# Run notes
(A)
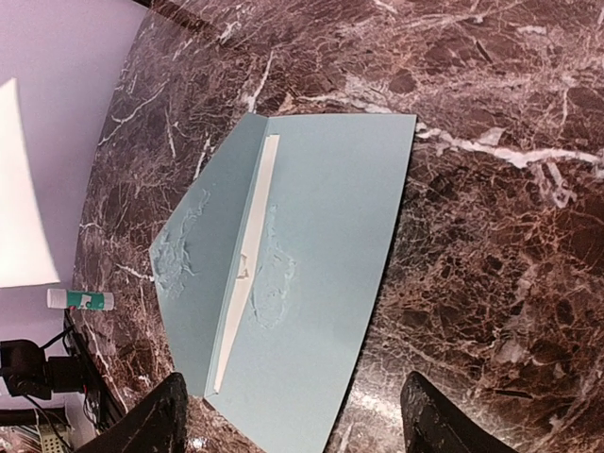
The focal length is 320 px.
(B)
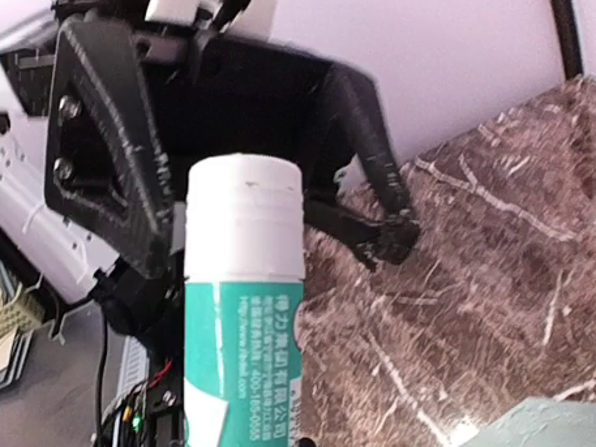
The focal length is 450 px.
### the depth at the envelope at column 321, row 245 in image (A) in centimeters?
17.7 cm

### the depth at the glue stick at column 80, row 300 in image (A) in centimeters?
33.1 cm

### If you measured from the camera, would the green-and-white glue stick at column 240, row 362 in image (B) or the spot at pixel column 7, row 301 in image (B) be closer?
the green-and-white glue stick at column 240, row 362 in image (B)

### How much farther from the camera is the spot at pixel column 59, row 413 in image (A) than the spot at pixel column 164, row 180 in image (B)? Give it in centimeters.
45.8 cm

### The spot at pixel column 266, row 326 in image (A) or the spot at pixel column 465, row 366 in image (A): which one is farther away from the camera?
the spot at pixel column 266, row 326 in image (A)

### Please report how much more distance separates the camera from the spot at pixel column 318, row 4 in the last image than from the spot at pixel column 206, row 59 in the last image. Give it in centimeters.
40.5 cm

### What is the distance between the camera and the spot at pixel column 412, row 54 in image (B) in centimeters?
60.8 cm

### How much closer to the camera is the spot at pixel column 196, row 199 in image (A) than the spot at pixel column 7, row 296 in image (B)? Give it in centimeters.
47.5 cm

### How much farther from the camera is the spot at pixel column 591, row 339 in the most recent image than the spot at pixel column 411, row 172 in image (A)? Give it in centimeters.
17.2 cm

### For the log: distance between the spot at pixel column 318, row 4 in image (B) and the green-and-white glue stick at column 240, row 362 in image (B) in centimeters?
57.3 cm

